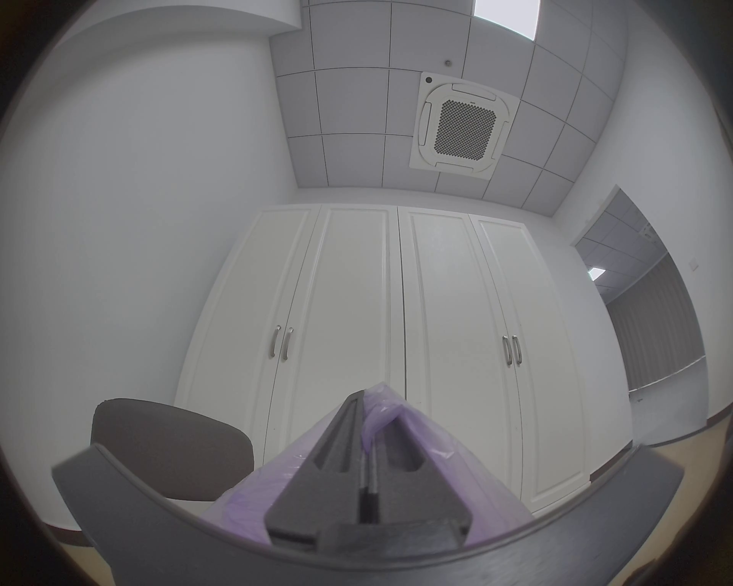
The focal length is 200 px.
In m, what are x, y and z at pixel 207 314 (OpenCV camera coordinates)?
(-0.628, 0.083, 0.654)

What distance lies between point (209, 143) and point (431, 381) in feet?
4.65

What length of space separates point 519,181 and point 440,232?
1892mm

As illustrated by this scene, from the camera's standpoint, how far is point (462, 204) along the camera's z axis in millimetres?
1994

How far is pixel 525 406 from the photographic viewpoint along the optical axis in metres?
0.49

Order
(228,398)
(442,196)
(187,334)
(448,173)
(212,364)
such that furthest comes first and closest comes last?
(442,196) → (448,173) → (187,334) → (212,364) → (228,398)

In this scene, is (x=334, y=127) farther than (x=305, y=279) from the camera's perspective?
Yes

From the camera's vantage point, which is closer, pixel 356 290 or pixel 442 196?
pixel 356 290

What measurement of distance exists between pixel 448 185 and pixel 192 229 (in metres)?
2.33

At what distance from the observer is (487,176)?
5.729 ft

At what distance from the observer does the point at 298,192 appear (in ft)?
6.80

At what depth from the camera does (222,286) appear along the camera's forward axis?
0.72 metres

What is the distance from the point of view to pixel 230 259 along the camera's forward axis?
792 mm

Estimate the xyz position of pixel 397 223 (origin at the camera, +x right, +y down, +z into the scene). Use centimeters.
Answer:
(15.2, -33.5, 90.9)

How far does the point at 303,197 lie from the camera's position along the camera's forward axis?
2.01m

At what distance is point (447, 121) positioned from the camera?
4.366 feet

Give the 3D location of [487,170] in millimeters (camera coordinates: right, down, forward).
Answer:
(1285, -1306, 1683)

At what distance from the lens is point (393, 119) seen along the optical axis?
1408 millimetres

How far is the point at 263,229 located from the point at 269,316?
1.634 feet

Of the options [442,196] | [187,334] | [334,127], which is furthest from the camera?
[442,196]

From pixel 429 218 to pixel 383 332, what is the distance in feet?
2.12

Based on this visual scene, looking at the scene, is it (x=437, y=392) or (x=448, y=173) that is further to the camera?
(x=448, y=173)

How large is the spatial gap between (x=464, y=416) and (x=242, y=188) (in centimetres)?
161.7
